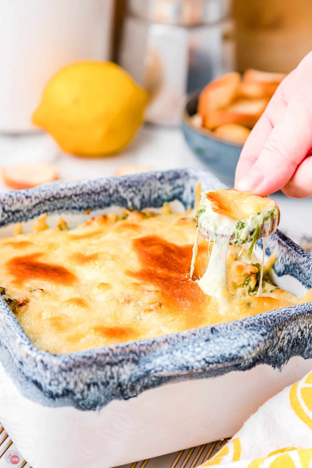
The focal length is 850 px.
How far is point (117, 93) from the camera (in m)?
0.697
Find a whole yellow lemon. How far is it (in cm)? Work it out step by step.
Position in the image: (91, 108)
Endpoints: (33, 114), (146, 103)
Apparent size = sqrt((146 - 33)^2 + (114 - 103)^2) = 114 px
Physical size: about 9.3 cm
Depth = focal length * physical size / apparent size = 850 * 9.3 / 114 = 69.3 cm
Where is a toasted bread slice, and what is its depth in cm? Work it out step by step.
Position in the image: (236, 215)
Endpoints: (197, 214), (279, 218)
Apparent size = sqrt((279 - 197)^2 + (218 - 214)^2) = 82 px
Physical size: about 4.2 cm
Depth = focal length * physical size / apparent size = 850 * 4.2 / 82 = 43.5 cm
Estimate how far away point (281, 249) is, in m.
0.476
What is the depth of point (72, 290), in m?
0.456
